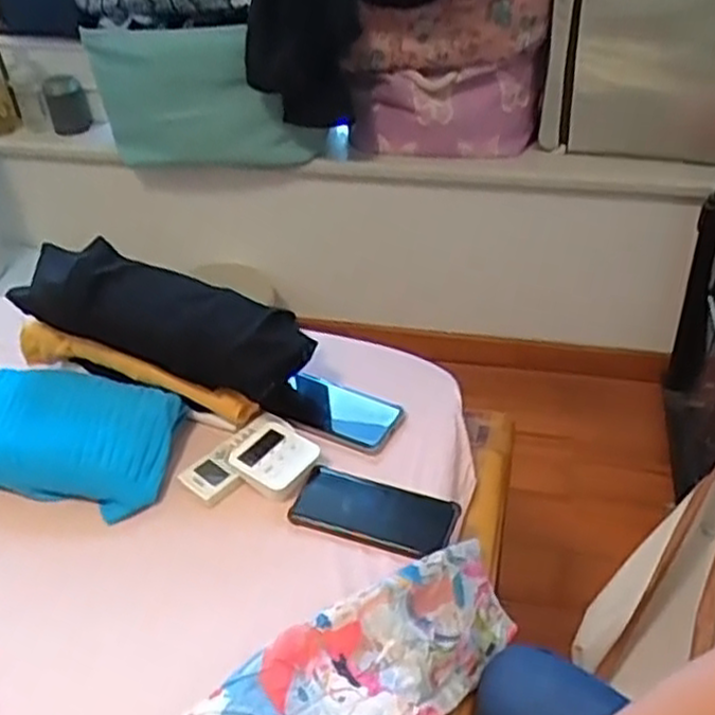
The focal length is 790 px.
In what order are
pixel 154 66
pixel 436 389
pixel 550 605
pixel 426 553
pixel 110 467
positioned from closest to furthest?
1. pixel 426 553
2. pixel 110 467
3. pixel 436 389
4. pixel 550 605
5. pixel 154 66

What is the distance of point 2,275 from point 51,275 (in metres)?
0.90

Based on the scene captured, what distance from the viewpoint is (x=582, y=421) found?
5.333 ft

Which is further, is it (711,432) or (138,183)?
(138,183)

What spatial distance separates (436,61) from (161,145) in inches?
23.24

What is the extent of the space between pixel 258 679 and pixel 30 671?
26.5cm

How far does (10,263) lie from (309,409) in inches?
41.76

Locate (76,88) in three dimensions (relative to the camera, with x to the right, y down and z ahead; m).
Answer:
(-0.592, -0.566, 1.720)

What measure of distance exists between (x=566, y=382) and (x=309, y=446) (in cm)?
98.2

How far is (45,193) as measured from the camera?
1.78 m

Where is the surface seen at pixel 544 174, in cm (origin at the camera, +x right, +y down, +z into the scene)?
(34.7, -33.8, 148.2)

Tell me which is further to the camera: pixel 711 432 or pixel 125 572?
pixel 711 432

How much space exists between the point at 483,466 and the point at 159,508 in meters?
0.37

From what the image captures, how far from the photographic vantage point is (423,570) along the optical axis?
0.72 m

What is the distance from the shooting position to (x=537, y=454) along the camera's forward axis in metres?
1.57

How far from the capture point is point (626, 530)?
1.38m

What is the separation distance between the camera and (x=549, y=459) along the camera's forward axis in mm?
1555

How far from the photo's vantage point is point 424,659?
0.66 meters

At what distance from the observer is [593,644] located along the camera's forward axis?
3.763ft

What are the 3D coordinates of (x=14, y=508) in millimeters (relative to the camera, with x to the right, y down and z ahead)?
(-367, 163, 846)

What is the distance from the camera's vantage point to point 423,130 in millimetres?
1579

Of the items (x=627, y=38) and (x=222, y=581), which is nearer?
(x=222, y=581)

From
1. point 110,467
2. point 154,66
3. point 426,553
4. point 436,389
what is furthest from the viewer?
point 154,66
